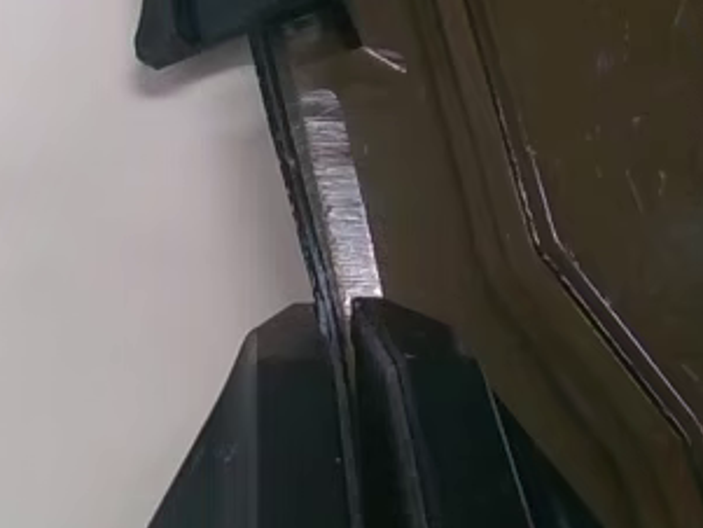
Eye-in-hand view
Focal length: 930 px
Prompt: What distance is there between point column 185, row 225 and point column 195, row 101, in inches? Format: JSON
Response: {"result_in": 0.7}

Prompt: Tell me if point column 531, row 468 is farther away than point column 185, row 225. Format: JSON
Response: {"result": false}

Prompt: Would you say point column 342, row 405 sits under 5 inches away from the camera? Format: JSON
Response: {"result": true}

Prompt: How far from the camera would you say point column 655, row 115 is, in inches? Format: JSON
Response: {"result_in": 4.3}

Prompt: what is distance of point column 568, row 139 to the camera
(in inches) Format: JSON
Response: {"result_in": 4.3}

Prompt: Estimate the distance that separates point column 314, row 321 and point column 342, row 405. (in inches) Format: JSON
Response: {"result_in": 0.6}

